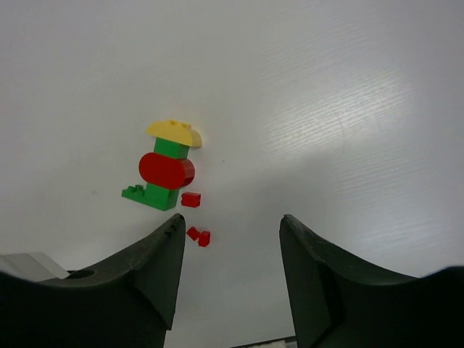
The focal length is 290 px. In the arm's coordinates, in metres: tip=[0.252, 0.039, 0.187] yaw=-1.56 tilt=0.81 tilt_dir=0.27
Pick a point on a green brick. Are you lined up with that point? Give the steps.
Green brick: at (175, 150)
Spot straight below the gripper: (276, 184)
Gap right in the image ≈ -0.113 m
Gap up in the image ≈ 0.041 m
Image right, in the arm's axes = (cos(yaw), sin(yaw)) = (cos(-1.56), sin(-1.56)) = (0.011, -1.000)
Image up, in the arm's axes = (-sin(yaw), cos(yaw)) = (1.000, 0.011)
Move = gap right × image right + gap up × image up = -0.113 × (0.011, -1.000) + 0.041 × (1.000, 0.011) = (0.040, 0.113) m
Goal = tip + move = (0.252, 0.039) + (0.040, 0.113) = (0.292, 0.152) m
Length of the move = √(0.040² + 0.113²) = 0.120 m
Lined up (within 0.02 m)? 0.120 ≥ 0.02, so no
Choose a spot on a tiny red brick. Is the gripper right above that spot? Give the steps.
Tiny red brick: at (191, 199)
Spot straight below the gripper: (276, 184)
Gap right in the image ≈ -0.102 m
Gap up in the image ≈ -0.018 m
Image right, in the arm's axes = (cos(yaw), sin(yaw)) = (cos(-1.56), sin(-1.56)) = (0.011, -1.000)
Image up, in the arm's axes = (-sin(yaw), cos(yaw)) = (1.000, 0.011)
Move = gap right × image right + gap up × image up = -0.102 × (0.011, -1.000) + (-0.018) × (1.000, 0.011) = (-0.019, 0.102) m
Goal = tip + move = (0.252, 0.039) + (-0.019, 0.102) = (0.233, 0.141) m
Length of the move = √((-0.019)² + 0.102²) = 0.104 m
Lined up (within 0.02 m)? 0.104 ≥ 0.02, so no
